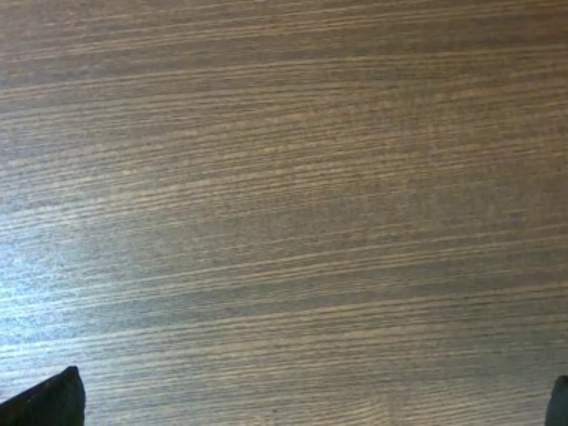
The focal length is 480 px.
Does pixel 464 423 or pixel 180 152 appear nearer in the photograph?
pixel 464 423

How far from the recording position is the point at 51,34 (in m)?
0.263

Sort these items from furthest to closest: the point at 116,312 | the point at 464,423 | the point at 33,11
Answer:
1. the point at 33,11
2. the point at 116,312
3. the point at 464,423

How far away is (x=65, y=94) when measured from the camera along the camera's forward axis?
25.9 cm

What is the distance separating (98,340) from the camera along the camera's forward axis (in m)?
0.241

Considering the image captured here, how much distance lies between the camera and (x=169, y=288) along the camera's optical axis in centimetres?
24.1

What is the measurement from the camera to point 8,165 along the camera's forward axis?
25.7cm

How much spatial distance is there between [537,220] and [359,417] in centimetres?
12.9

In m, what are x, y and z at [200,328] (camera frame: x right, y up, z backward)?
(-0.040, -0.057, -0.237)

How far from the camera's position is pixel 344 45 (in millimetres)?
248

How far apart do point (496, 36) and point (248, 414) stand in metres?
0.226

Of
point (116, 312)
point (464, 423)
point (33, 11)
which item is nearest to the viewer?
point (464, 423)

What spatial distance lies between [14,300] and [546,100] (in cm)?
28.6

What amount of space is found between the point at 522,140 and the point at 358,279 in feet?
0.355

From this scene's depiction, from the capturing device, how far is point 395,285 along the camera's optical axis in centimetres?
23.1

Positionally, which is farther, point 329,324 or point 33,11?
point 33,11

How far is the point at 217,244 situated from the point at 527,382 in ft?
0.537

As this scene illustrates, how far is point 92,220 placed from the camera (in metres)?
0.249

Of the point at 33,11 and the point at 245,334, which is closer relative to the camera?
the point at 245,334

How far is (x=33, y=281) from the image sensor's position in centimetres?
24.8

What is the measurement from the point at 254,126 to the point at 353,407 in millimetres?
146

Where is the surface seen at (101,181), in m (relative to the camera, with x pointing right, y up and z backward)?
(-0.092, 0.016, -0.251)

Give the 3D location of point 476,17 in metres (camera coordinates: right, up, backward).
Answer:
(0.100, 0.101, -0.244)
